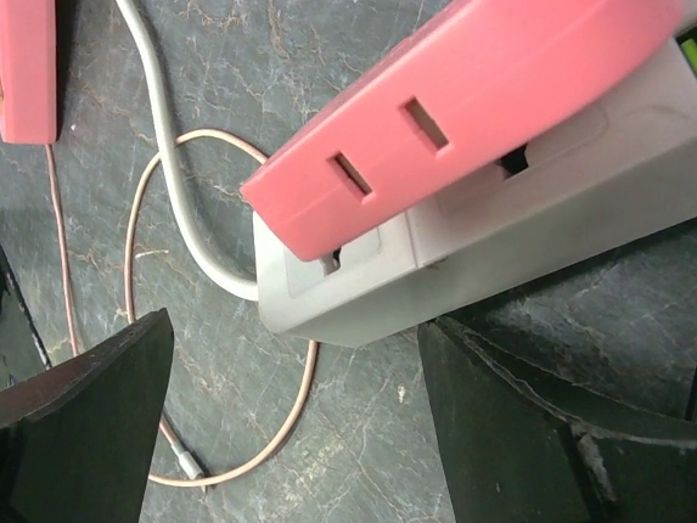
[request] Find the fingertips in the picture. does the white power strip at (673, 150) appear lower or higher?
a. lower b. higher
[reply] b
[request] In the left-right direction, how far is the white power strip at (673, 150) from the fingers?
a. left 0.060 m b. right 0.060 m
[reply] b
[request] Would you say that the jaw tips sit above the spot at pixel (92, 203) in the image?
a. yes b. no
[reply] b
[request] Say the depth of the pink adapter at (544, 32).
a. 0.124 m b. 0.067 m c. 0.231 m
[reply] b
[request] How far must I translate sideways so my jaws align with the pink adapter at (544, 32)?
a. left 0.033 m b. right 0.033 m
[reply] b
